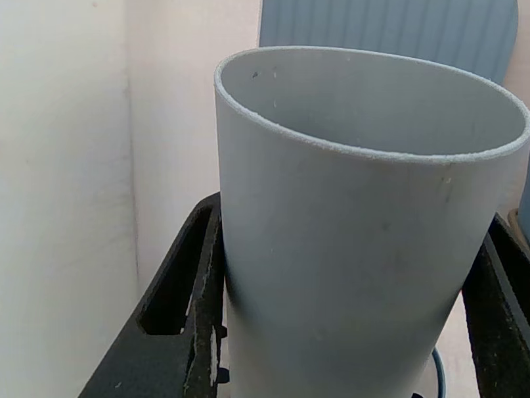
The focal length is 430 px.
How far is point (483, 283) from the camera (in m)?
0.10
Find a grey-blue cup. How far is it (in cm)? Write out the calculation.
Position in the image: (331, 324)
Opposite edges: (224, 245), (479, 245)
Size in the image = 479 - 224 = 255 px
Real size ≈ 5.6 cm
Distance from the camera = focal length * real size / size in the image = 430 * 5.6 / 255 = 9.4 cm
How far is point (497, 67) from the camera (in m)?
0.96
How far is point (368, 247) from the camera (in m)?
0.08
